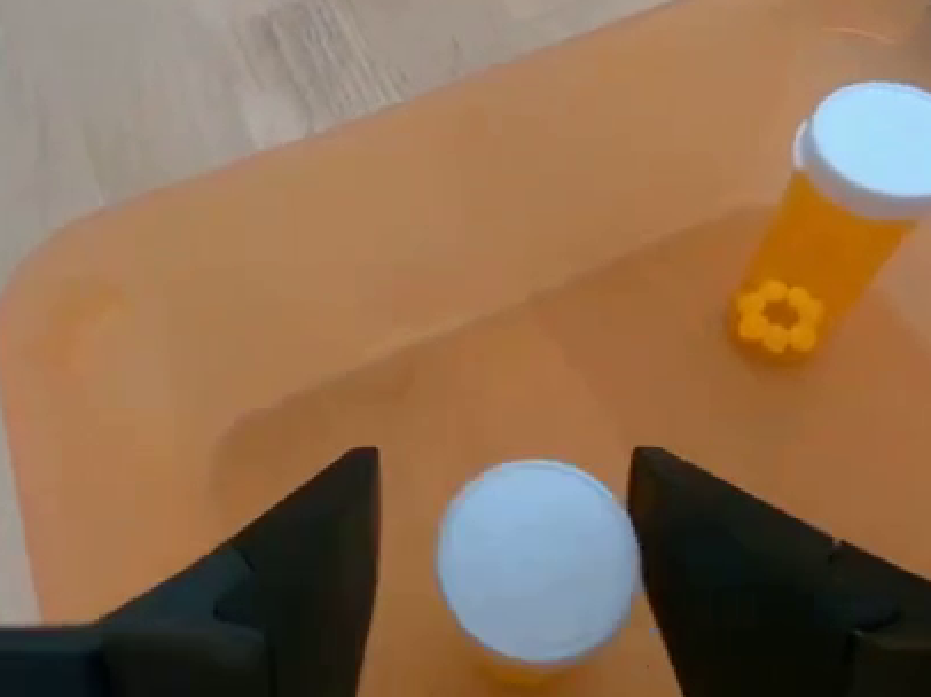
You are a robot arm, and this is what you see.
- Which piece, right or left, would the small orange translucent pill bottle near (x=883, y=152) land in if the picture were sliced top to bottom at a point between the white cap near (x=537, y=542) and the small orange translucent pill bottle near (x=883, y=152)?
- right
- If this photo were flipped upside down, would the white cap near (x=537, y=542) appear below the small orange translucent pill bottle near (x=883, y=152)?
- no
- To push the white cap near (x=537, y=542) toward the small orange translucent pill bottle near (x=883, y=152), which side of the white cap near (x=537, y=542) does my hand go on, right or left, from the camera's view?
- left
